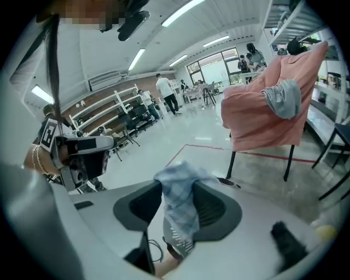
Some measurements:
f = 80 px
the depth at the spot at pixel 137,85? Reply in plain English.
The estimated depth of the spot at pixel 137,85 from the camera is 3745 mm.
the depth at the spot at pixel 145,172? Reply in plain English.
The estimated depth of the spot at pixel 145,172 from the camera is 1044 mm.
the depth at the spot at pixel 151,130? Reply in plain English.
The estimated depth of the spot at pixel 151,130 from the camera is 2816 mm.
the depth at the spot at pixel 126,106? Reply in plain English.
The estimated depth of the spot at pixel 126,106 from the camera is 3146 mm.
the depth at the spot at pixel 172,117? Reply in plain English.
The estimated depth of the spot at pixel 172,117 from the camera is 3311 mm.
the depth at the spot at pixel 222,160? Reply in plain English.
The estimated depth of the spot at pixel 222,160 from the camera is 748 mm.
